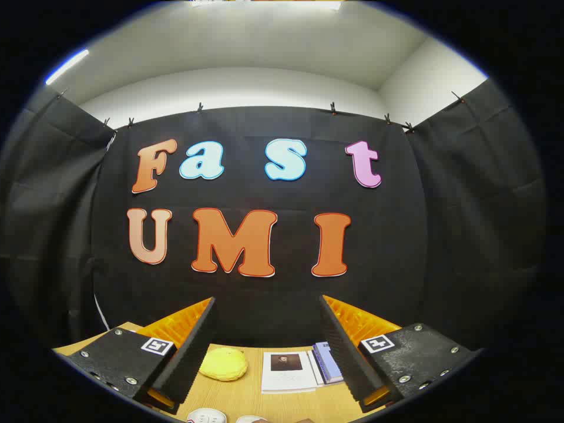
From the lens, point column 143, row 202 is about 0.89 meters away.
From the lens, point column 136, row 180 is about 0.93 meters away.
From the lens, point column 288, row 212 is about 0.87 meters away.
